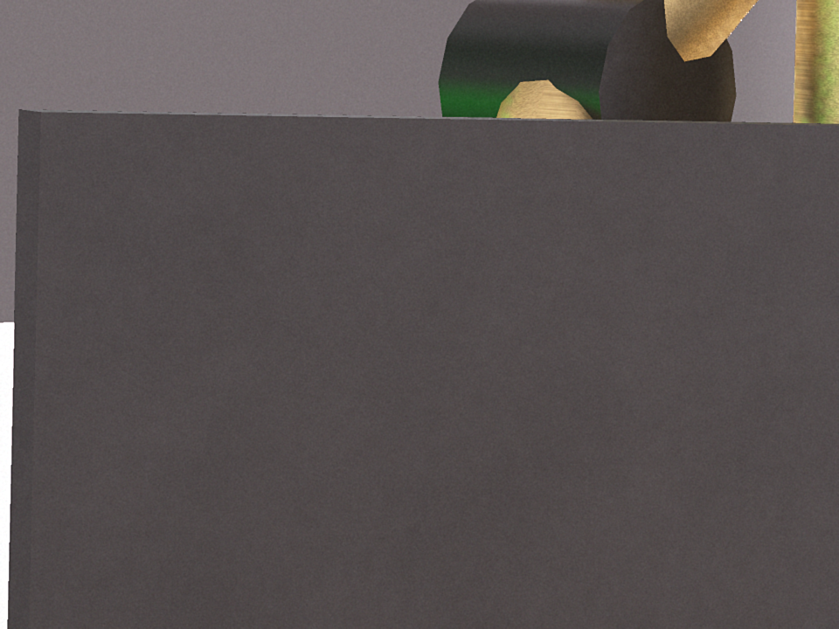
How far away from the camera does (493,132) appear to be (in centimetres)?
107.4

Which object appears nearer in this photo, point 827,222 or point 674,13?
point 827,222

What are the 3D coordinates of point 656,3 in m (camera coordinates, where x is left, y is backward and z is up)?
(-0.119, -1.456, 0.156)

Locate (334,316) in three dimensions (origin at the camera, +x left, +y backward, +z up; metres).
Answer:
(0.031, -1.049, -0.001)

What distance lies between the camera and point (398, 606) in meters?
1.075

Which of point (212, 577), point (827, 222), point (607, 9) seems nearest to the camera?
point (212, 577)

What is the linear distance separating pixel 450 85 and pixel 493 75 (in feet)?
0.101

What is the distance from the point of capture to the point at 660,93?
4.806 feet

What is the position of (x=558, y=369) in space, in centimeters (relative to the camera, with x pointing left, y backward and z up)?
(-5.2, -109.9, -2.1)

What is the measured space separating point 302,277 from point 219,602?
0.393 feet

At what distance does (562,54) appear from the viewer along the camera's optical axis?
1455 mm

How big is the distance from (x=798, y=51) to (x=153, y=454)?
57.4cm

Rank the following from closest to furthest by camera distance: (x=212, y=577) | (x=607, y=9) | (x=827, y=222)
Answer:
(x=212, y=577)
(x=827, y=222)
(x=607, y=9)

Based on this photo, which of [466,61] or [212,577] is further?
[466,61]

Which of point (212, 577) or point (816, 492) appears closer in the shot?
point (212, 577)

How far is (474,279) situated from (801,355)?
0.157 meters

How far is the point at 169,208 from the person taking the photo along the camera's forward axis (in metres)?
1.012

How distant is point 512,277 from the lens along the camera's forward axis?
1085mm

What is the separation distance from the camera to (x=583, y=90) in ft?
4.726

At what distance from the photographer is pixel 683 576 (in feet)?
3.735

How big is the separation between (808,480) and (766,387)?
4.5 cm

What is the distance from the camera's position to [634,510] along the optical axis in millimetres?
1123

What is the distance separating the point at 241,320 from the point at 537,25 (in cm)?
48.8
